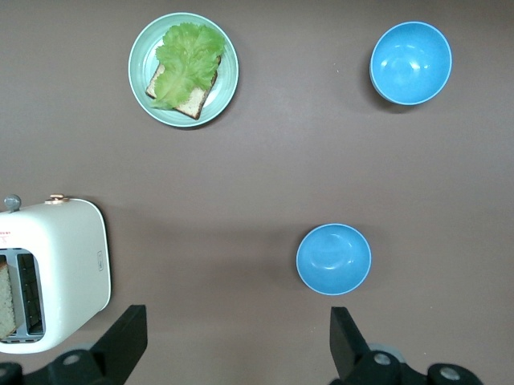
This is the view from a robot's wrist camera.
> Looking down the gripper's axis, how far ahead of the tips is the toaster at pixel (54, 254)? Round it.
To be level with the toaster at pixel (54, 254), the gripper must still advance 12 in.
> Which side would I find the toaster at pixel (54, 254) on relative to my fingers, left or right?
For alignment with the toaster at pixel (54, 254), the direction of travel is left.
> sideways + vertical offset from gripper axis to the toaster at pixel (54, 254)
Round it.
Aligning the claw with the toaster at pixel (54, 254) in the end effector's frame takes 12 in left and 2 in down.
